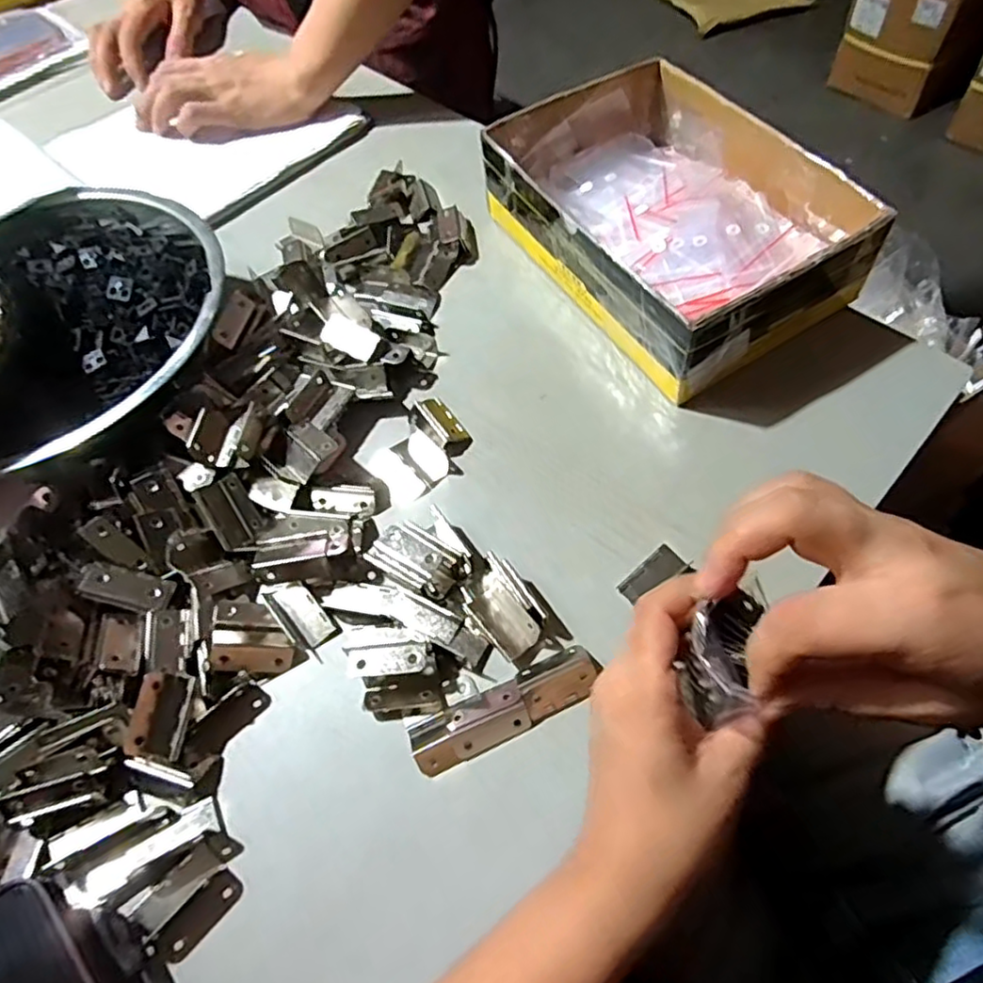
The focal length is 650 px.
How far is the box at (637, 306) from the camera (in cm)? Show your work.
Opposite edges: (570, 90), (806, 330)
True size ≈ 25.0 cm
Apparent size = √((806 − 570)² + (330 − 90)²) = 337 px
Distance = focal length × true size ÷ apparent size = 650 × 25.0 ÷ 337 = 48.2 cm
